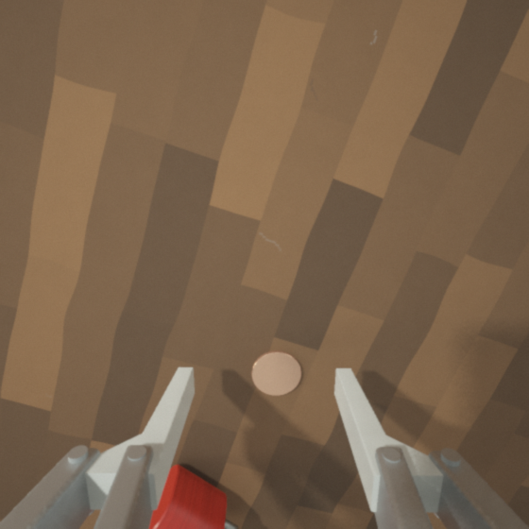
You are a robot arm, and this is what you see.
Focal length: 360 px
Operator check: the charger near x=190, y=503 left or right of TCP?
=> Compared with the jaws, the charger near x=190, y=503 is off to the left.
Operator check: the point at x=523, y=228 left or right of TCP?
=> Compared with the jaws, the point at x=523, y=228 is off to the right.
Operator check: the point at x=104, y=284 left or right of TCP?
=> Compared with the jaws, the point at x=104, y=284 is off to the left.
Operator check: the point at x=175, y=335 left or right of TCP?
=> Compared with the jaws, the point at x=175, y=335 is off to the left.
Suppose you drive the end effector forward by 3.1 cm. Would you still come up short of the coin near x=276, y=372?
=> No
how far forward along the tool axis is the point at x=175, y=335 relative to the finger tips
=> For the fingertips to be even with the point at x=175, y=335, the arm must advance 2.1 cm.
